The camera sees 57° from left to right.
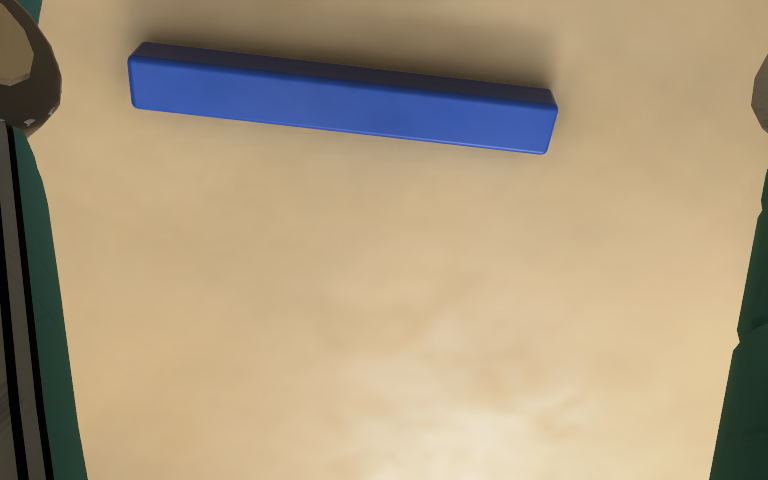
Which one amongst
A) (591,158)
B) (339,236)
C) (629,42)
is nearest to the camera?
(629,42)

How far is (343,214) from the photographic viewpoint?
235 millimetres

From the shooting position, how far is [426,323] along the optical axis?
261 millimetres

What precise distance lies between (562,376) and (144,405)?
0.170 meters

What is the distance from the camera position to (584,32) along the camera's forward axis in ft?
0.647

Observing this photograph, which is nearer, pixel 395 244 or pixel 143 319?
pixel 395 244

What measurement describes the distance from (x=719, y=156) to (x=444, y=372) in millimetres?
125

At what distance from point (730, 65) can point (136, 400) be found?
0.815 ft

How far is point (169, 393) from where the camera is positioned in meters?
0.288

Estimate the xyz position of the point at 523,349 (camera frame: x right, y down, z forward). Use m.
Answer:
(0.053, 0.041, 0.267)

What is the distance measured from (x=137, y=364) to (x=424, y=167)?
0.468 feet

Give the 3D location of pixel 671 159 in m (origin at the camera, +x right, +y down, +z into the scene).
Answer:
(0.089, -0.025, 0.219)

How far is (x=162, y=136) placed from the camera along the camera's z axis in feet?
0.724

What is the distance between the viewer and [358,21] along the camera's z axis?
0.198 meters

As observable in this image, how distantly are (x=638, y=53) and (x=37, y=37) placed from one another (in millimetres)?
173

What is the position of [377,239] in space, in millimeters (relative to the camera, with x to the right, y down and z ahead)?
(-2, 0, 240)

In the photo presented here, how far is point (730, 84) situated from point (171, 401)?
0.769 feet

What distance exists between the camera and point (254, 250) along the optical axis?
9.64 inches

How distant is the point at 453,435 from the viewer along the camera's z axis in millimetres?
297

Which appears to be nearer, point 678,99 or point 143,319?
point 678,99

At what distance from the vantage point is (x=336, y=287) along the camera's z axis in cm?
25.3

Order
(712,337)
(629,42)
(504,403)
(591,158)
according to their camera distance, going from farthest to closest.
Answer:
1. (504,403)
2. (712,337)
3. (591,158)
4. (629,42)

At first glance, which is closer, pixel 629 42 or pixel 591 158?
pixel 629 42
